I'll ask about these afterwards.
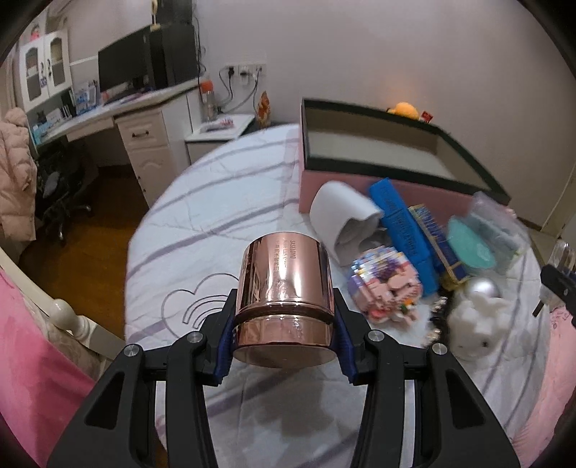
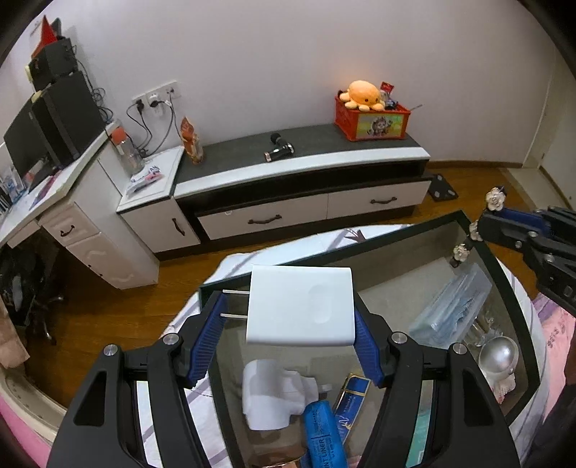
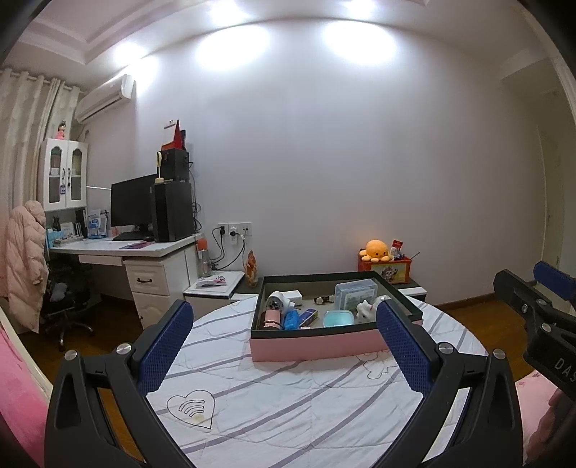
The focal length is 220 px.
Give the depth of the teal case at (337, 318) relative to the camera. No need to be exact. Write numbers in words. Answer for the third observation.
thirty-five centimetres
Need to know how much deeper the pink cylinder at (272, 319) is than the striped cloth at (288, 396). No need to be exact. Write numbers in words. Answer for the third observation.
twelve centimetres
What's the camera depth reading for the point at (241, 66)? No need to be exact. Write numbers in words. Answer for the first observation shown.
one hundred centimetres
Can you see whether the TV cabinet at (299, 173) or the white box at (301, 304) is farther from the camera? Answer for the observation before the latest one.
the TV cabinet
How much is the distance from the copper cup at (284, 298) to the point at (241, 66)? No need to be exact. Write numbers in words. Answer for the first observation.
one hundred forty centimetres
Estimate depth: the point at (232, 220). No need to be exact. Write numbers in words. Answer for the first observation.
twenty centimetres
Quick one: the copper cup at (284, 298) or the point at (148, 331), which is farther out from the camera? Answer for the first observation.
the point at (148, 331)
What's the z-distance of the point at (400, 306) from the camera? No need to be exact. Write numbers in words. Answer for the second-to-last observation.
nineteen centimetres
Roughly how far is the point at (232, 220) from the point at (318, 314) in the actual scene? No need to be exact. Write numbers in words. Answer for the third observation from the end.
fourteen centimetres
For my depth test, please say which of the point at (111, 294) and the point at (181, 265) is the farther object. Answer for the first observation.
the point at (111, 294)
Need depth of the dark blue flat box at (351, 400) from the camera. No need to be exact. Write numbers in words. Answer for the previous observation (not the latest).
thirteen centimetres
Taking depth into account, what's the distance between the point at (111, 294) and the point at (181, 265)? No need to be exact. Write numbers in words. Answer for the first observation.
one hundred eight centimetres
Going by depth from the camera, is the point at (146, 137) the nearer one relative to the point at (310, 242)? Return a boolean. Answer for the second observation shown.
false
